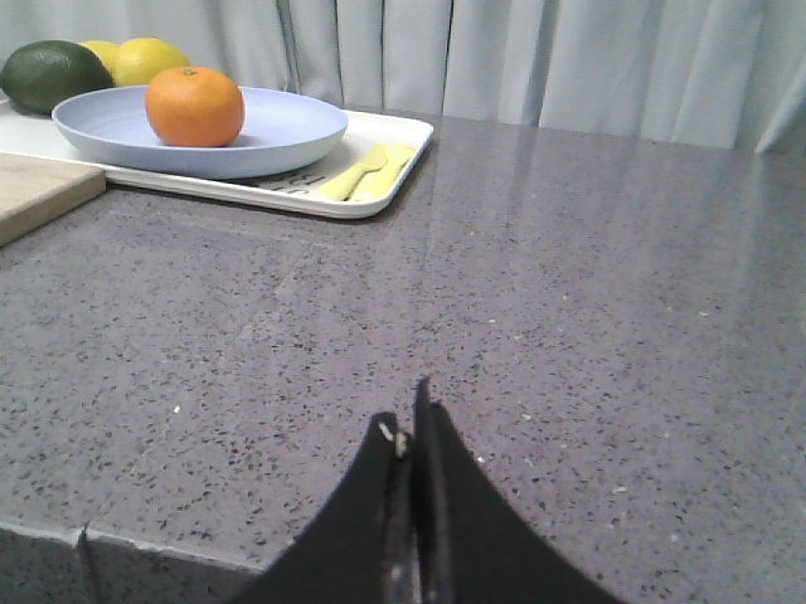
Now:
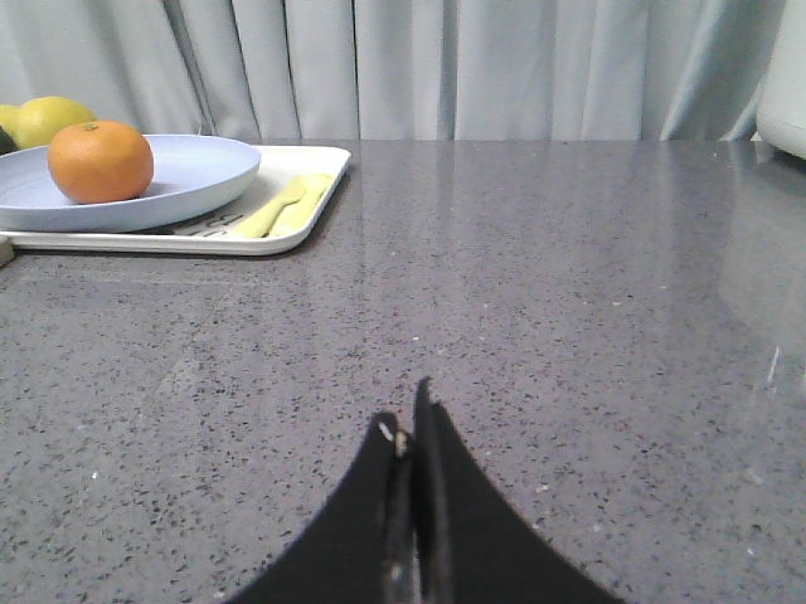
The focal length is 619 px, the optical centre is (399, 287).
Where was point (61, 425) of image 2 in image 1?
[146, 357]
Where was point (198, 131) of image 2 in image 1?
[284, 89]
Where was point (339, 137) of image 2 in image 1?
[421, 111]
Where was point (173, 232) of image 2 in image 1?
[257, 185]
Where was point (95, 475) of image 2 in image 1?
[177, 409]
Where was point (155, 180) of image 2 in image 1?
[243, 132]
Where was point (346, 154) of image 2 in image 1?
[430, 128]
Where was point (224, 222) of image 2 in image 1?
[306, 181]
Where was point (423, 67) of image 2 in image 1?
[517, 48]
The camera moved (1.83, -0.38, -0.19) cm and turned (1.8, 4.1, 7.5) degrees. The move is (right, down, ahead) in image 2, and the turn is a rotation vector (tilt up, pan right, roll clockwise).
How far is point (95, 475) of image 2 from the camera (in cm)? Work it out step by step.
Match in image 1: (177, 409)
Lens distortion: small
Without the rotation = (177, 409) rotated by (-1.8, -4.1, -7.5) degrees = (144, 465)
Disparity in x = 144 − 95 = 49 px
Pixels from centre = 144 − 399 = -255 px
Depth = (focal length × move right − pixels from centre × move ahead) / disparity = (619 × 1.83 − (-255) × (-0.19)) / 49 = (1132.77 − 48.45) / 49 = 1084.32 / 49 = 22.1 cm
